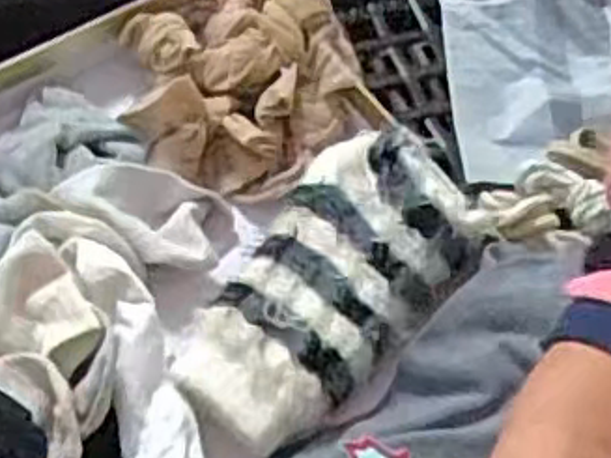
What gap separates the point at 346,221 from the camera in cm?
57.0

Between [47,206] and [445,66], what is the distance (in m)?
0.267

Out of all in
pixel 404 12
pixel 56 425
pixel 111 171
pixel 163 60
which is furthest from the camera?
pixel 404 12

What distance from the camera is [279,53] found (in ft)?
2.019

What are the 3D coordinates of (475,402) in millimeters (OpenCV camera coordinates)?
(78, 80, 524)

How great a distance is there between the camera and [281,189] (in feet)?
2.008

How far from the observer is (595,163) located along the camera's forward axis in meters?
0.624

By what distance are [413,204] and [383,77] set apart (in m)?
0.155

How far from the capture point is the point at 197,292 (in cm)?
58.7

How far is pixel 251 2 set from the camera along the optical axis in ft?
2.167

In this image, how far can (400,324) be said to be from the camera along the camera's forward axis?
55.4 centimetres

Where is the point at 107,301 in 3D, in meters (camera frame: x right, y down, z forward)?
(-0.097, 0.035, 0.538)

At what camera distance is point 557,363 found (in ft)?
1.114

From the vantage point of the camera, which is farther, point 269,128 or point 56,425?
point 269,128

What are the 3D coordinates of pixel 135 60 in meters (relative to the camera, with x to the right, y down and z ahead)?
(-0.103, -0.101, 0.647)

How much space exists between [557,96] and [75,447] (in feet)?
1.173

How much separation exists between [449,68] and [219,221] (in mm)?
182

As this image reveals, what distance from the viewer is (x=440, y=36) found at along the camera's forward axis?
2.330 feet

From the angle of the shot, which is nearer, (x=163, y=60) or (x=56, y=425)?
(x=56, y=425)

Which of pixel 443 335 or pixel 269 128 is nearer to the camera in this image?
pixel 443 335

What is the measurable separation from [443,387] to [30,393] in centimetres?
19.3

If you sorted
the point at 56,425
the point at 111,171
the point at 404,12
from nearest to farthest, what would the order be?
the point at 56,425, the point at 111,171, the point at 404,12
